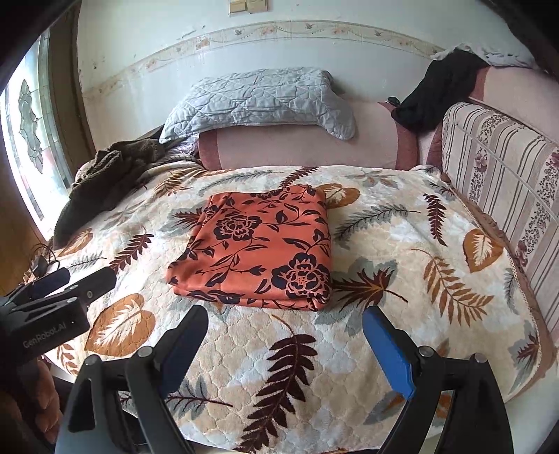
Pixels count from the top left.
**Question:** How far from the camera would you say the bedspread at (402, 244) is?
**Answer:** 35.0 cm

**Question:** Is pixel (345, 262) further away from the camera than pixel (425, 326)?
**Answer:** Yes

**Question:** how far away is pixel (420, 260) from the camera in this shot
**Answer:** 31.1 cm

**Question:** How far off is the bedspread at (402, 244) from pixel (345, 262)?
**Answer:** 11.6 cm

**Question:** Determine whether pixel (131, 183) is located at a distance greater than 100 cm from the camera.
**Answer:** No

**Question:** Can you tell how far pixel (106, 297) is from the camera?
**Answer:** 28.9 cm

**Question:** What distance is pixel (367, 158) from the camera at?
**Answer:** 63.9 cm

